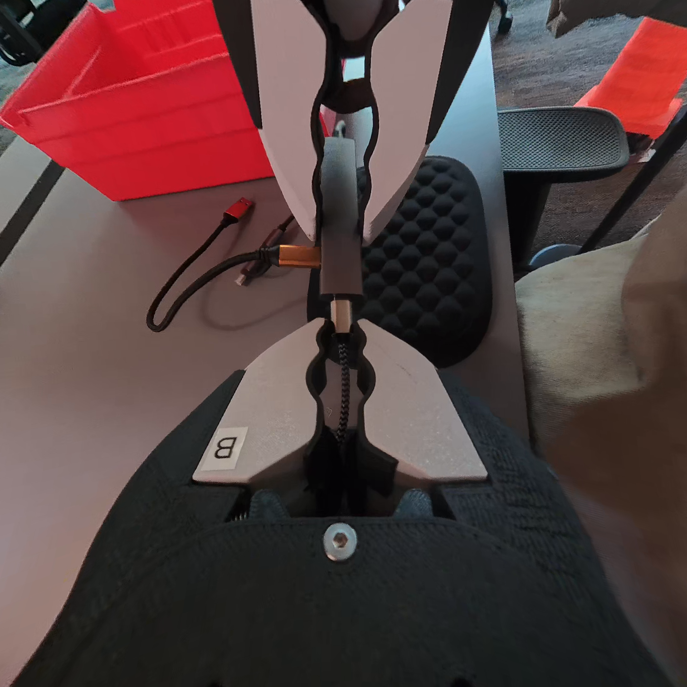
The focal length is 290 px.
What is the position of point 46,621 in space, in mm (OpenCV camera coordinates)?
(-186, 174, 181)

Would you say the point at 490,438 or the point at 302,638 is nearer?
the point at 302,638

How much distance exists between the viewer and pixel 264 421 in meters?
0.077

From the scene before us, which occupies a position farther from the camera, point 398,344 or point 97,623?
point 398,344

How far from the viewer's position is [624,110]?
3.183ft

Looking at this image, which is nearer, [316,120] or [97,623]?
[97,623]

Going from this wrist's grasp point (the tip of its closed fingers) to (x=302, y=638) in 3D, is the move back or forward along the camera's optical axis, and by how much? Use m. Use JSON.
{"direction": "back", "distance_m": 0.104}

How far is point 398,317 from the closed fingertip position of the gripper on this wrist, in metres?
0.056

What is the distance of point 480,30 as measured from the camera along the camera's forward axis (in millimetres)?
101

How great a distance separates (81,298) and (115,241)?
73mm

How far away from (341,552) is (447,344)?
14.5 cm

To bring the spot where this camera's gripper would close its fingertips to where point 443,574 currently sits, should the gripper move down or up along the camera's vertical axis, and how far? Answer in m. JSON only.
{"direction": "down", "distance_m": 0.046}

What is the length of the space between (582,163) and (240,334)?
37.1cm

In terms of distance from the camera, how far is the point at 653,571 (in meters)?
0.125

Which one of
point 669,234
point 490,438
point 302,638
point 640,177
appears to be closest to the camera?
point 302,638

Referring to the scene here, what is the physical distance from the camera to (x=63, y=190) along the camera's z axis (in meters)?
0.393

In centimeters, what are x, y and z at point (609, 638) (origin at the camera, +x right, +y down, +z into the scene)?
(3.9, 4.3, 4.2)

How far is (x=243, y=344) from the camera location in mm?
228

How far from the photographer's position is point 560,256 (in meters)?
0.910

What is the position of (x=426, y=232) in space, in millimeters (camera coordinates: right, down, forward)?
(59, -79, 206)

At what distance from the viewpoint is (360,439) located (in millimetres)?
72

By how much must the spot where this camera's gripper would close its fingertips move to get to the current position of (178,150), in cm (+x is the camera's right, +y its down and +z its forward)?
(-15.6, -17.3, 13.0)

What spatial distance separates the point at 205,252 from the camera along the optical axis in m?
0.280

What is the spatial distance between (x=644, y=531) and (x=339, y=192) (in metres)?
0.218

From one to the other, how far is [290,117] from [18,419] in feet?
1.097

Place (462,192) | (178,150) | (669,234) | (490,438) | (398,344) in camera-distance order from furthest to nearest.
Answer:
1. (178,150)
2. (462,192)
3. (669,234)
4. (398,344)
5. (490,438)

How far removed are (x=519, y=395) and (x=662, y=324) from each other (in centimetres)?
6.9
